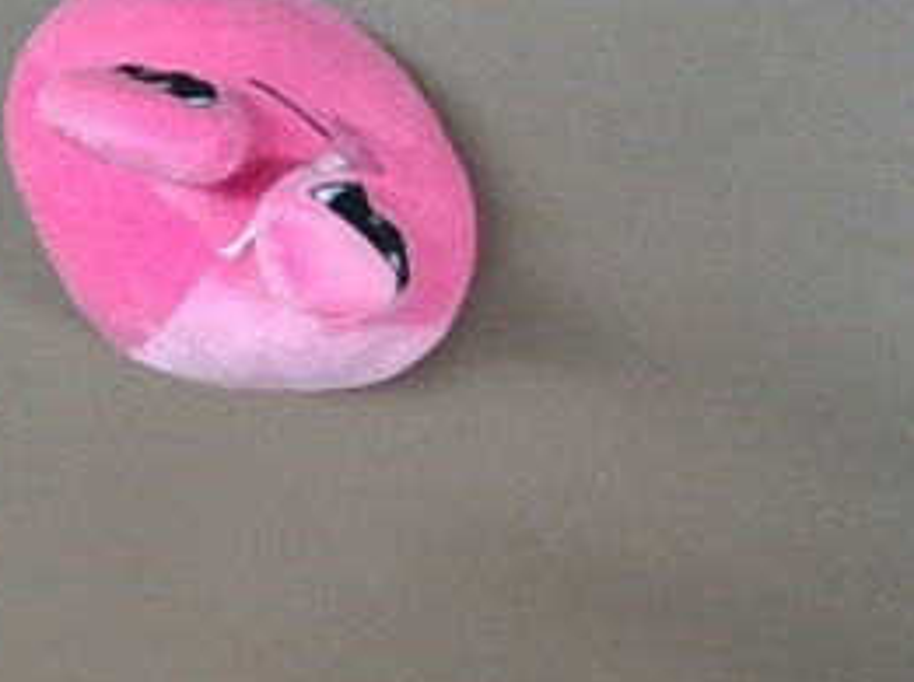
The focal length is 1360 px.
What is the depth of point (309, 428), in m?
0.604
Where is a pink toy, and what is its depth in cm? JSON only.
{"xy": [243, 190], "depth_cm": 42.9}
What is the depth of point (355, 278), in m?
0.407
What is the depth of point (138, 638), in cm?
64.3
